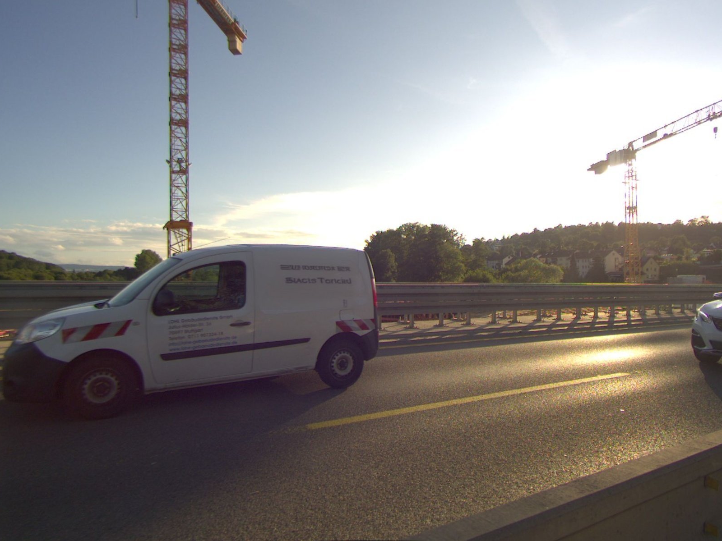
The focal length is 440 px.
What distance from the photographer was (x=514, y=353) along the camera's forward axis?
319 inches

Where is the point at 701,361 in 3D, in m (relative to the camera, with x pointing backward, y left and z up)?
(-7.54, -5.90, -1.51)

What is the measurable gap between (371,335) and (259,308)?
5.10 feet

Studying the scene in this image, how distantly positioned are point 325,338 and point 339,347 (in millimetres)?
271

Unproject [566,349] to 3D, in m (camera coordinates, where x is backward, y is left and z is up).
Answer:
(-8.71, -4.09, -1.51)

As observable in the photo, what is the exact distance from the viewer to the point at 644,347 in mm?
9008

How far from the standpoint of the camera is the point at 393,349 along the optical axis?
6.02 meters

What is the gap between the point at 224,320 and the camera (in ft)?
16.6

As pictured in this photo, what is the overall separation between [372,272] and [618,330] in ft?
28.3

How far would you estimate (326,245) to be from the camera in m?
6.11

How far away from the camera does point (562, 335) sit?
1046 cm

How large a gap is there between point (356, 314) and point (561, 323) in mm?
9322

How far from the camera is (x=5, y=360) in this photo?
6.92 m

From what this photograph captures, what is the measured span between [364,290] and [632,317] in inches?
526

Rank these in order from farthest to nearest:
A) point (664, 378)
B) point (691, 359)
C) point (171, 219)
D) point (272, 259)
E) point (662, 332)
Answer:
point (171, 219)
point (662, 332)
point (691, 359)
point (664, 378)
point (272, 259)

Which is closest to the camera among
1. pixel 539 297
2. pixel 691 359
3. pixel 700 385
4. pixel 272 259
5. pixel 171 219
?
pixel 272 259

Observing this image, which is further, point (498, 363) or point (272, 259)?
point (498, 363)

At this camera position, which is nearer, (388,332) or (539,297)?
(388,332)

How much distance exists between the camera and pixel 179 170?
4750 cm

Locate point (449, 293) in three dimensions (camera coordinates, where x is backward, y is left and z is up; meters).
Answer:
(-11.96, -2.40, -0.59)

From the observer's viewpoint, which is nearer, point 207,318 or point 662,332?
point 207,318

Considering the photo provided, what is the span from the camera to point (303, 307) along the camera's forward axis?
5521 mm

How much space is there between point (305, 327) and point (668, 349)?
295 inches
